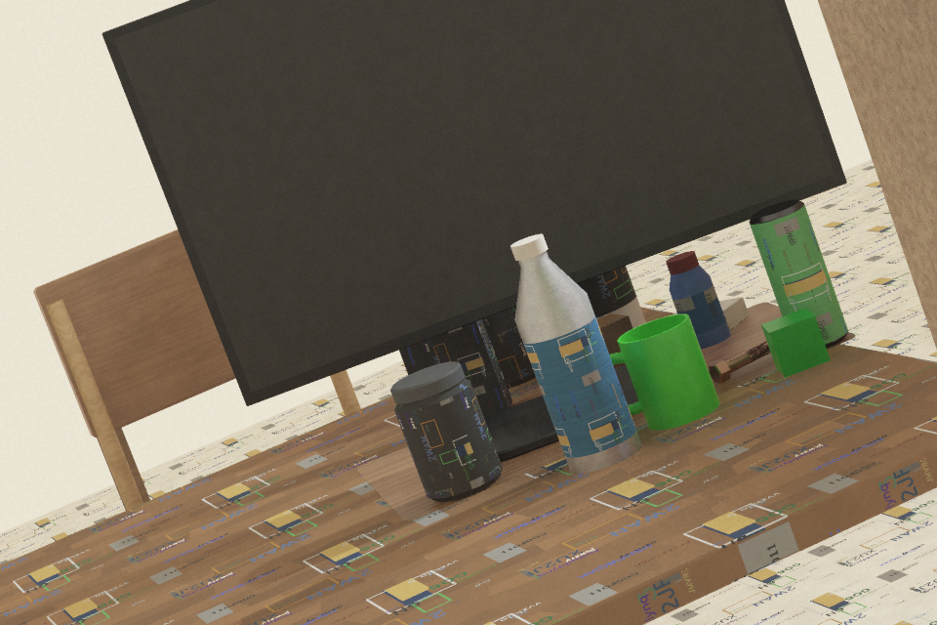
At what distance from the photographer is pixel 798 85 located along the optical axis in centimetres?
266.4

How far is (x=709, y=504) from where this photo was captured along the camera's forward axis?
88.53 inches

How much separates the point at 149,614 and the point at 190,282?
1.924 m

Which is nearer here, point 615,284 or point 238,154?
point 238,154

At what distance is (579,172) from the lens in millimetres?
2665

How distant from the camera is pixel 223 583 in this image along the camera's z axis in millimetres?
2564

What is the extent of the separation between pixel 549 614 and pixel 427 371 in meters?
0.496

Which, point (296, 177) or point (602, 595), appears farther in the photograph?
point (296, 177)

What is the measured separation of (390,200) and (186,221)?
191 mm

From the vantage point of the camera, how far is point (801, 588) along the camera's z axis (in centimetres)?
444.1

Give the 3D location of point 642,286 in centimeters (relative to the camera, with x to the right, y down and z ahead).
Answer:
(44.0, -6.5, 718.5)

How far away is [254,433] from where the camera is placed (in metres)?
7.161

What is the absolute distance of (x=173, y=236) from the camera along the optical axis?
4.428m

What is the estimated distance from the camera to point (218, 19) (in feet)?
8.596

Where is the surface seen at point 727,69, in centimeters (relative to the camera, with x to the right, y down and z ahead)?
(24.2, -22.6, 265.8)

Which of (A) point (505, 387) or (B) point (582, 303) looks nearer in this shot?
(B) point (582, 303)

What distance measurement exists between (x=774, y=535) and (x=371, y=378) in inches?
204.01
